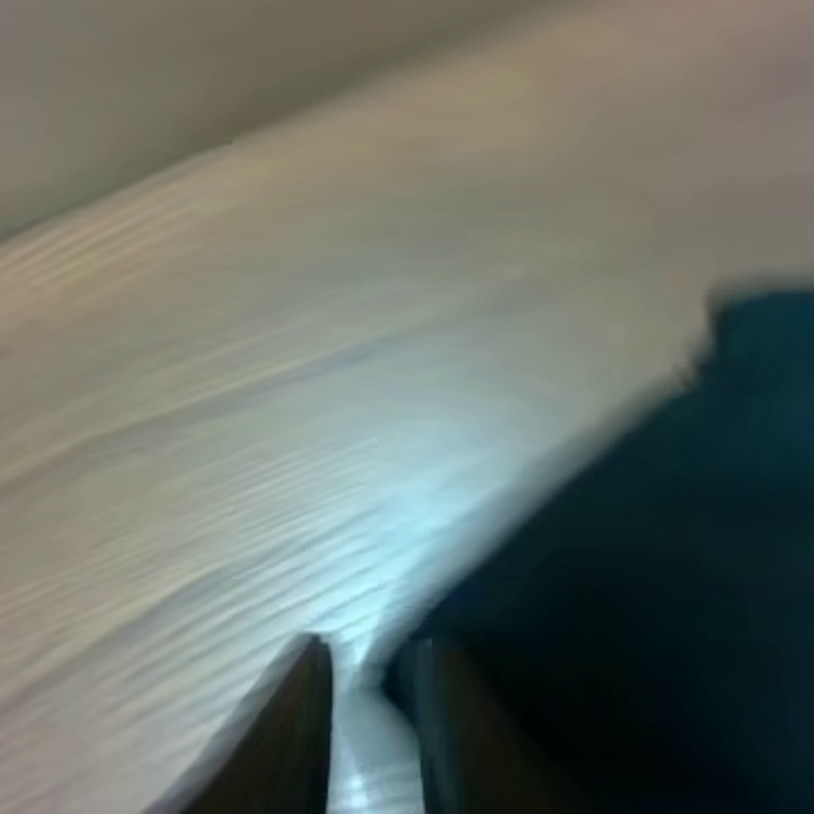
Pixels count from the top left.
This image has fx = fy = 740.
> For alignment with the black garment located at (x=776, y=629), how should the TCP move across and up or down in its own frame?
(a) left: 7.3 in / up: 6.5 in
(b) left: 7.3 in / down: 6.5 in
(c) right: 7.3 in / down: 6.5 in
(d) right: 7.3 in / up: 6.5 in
(c) right: 7.3 in / down: 6.5 in
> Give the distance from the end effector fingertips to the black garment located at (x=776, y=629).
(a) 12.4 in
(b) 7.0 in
(a) 12.4 in
